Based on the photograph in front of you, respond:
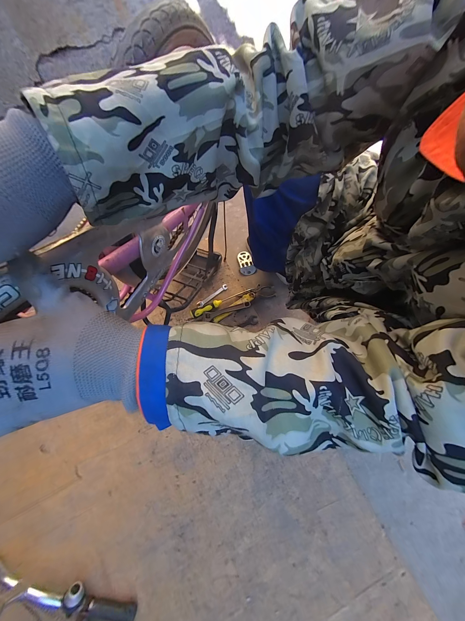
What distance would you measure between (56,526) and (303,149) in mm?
990

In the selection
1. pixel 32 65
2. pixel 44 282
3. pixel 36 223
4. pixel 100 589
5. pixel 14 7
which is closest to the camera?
pixel 36 223

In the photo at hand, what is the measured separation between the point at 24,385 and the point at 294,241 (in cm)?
50.4

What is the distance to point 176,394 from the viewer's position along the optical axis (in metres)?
0.15

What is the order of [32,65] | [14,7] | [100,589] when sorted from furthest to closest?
1. [32,65]
2. [14,7]
3. [100,589]

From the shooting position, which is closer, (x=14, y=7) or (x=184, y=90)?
(x=184, y=90)

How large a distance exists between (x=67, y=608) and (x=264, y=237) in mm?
989

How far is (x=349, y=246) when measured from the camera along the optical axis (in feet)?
1.35

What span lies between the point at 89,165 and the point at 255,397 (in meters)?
0.20

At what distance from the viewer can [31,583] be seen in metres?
0.53

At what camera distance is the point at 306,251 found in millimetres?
521

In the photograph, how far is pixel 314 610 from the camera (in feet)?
1.75

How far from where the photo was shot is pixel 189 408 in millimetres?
154

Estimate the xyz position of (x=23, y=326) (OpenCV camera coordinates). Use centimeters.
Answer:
(-14.1, 1.0, 14.8)

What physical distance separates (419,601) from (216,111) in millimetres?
1064

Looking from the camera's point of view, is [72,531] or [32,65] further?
[32,65]

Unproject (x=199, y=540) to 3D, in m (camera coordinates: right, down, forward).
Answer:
(-0.088, 0.613, 0.585)

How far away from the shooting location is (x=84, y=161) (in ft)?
0.49

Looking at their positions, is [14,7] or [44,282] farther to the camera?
[14,7]

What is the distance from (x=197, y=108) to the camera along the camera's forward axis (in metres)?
0.18

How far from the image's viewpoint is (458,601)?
0.56 meters

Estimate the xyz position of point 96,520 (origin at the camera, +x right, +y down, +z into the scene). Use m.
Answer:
(-0.366, 0.566, 0.591)

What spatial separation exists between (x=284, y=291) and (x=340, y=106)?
651 millimetres
